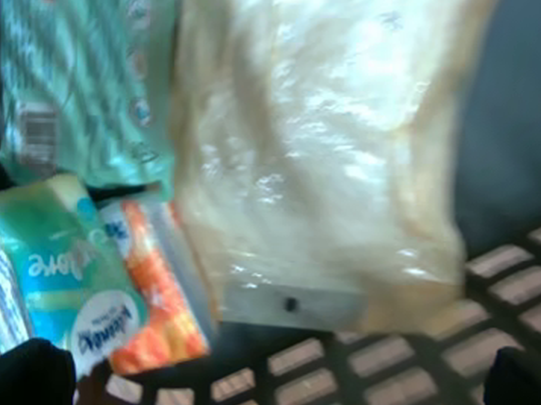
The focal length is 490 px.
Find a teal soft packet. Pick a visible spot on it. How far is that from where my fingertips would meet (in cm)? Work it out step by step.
Where the fingertips would meet: pixel (268, 370), depth ≈ 9.5 cm
Teal soft packet: pixel (31, 244), depth ≈ 18.0 cm
Forward = object depth - fingertip depth = 18.0 - 9.5 = 8.5 cm
Right of the fingertips ≈ -8.8 cm
Down from the fingertips ≈ -1.6 cm
Straight-line distance = √(forward² + right² + down²) = √(8.5² + (-8.8)² + (-1.6)²) = 12.3 cm
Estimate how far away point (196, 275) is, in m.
0.229
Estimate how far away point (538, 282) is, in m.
0.219
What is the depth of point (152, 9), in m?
0.191
